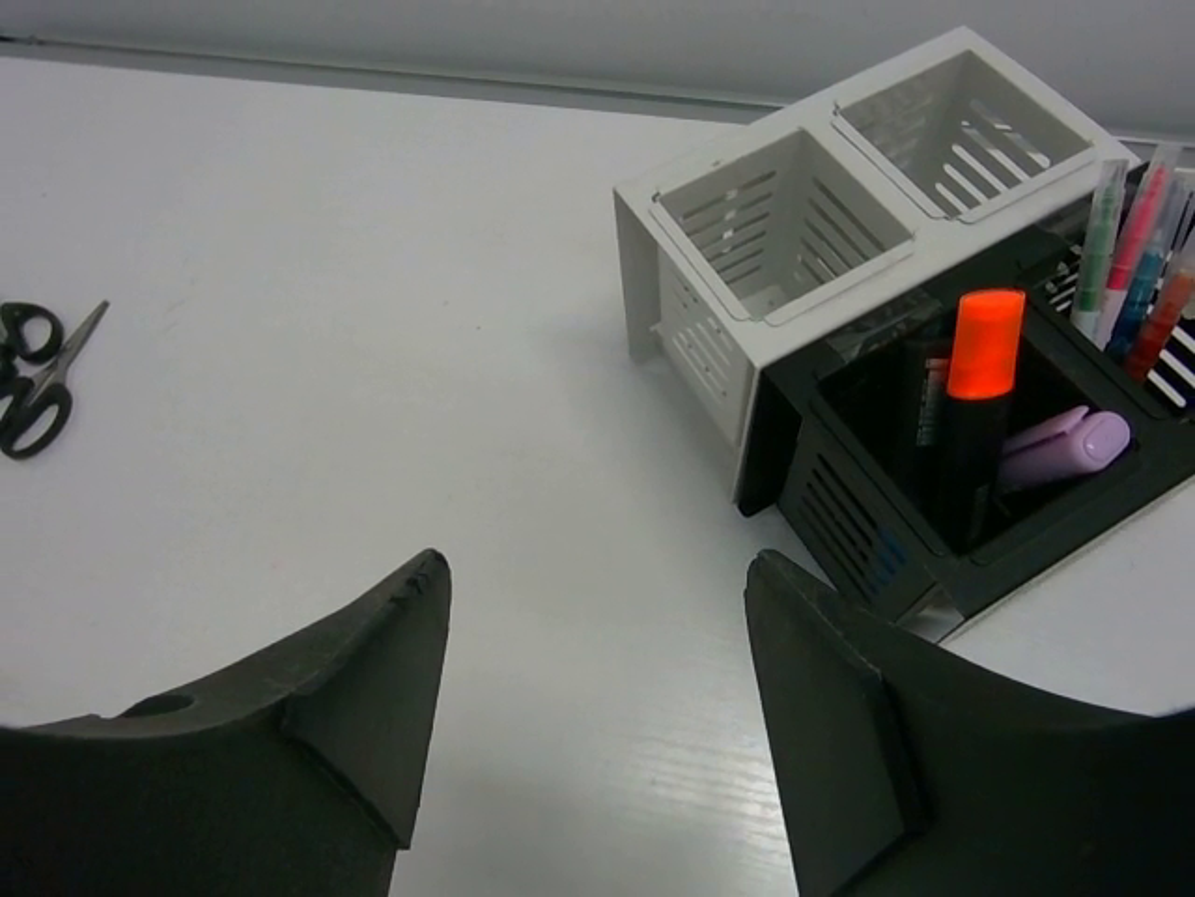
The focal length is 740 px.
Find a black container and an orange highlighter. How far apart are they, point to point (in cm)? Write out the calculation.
Black container: at (794, 458), depth: about 30.4 cm
Orange highlighter: at (981, 378), depth: about 24.2 cm
Offset across the image: about 5.4 cm
Depth offset = 30.4 - 24.2 = 6.2 cm
Total distance = sqrt(offset across the image^2 + depth offset^2) = sqrt(5.4^2 + 6.2^2) = 8.2 cm
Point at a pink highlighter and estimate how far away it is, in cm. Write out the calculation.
Position in the image: (1076, 443)
Edges: (1056, 417), (1069, 477)
Apparent span = sqrt((1069 - 1056)^2 + (477 - 417)^2) = 61 px
Real span: about 2.0 cm
Distance from the camera = focal length * real span / apparent span = 740 * 2.0 / 61 = 24.3 cm
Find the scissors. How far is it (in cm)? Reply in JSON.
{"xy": [34, 397], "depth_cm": 44.6}
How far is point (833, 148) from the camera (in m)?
0.307
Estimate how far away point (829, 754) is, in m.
0.095
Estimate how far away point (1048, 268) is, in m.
0.279
